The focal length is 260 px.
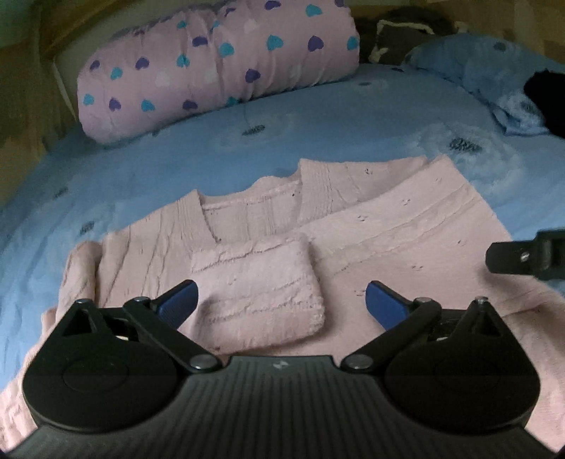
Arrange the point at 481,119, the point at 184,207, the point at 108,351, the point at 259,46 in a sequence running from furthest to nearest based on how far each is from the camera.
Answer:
the point at 259,46, the point at 481,119, the point at 184,207, the point at 108,351

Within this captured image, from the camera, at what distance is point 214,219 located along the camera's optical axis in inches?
11.08

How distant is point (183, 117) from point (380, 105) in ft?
1.742

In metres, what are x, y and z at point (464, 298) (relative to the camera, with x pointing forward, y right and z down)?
(0.135, 0.117, 0.049)

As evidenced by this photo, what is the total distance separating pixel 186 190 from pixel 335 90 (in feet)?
1.539

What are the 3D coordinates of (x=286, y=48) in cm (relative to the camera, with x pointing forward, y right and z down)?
(56.8, 1.1, -44.0)

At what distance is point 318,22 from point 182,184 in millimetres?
535

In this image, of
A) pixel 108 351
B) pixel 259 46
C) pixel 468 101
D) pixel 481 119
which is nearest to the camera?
pixel 108 351

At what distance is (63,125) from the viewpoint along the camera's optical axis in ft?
3.379

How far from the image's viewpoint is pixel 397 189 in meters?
0.219

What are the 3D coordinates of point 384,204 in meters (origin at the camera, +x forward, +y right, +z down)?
(0.207, 0.084, -0.014)

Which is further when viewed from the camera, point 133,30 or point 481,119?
point 133,30

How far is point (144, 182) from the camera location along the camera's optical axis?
1.438 feet

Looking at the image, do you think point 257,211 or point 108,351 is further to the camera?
point 257,211

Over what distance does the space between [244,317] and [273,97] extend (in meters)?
0.650

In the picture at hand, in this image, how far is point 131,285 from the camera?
0.230m

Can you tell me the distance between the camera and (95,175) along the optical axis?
578 mm

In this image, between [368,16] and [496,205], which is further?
[368,16]

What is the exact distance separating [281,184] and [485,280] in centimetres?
22.7

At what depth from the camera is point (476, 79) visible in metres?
0.446

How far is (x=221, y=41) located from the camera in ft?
1.813

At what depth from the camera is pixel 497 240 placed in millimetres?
152

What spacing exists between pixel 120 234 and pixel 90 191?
12.86 inches
